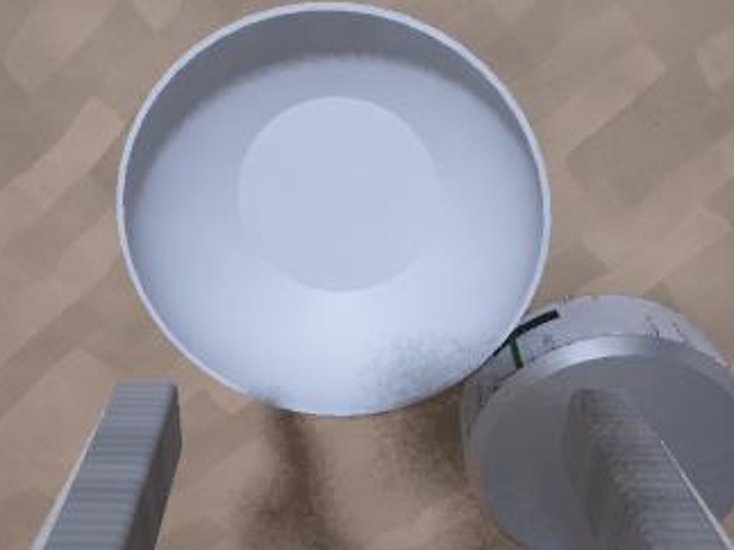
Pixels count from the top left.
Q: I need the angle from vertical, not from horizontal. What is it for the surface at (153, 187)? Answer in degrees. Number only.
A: 33
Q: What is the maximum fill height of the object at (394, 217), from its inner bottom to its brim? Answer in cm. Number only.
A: 3.0
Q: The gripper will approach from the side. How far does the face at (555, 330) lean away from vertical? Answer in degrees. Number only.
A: 0
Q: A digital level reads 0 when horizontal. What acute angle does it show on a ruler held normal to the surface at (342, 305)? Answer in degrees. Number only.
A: 62
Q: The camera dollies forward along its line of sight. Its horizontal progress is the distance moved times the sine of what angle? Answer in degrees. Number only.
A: 24
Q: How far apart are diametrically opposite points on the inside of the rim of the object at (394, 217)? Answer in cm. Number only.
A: 11.0
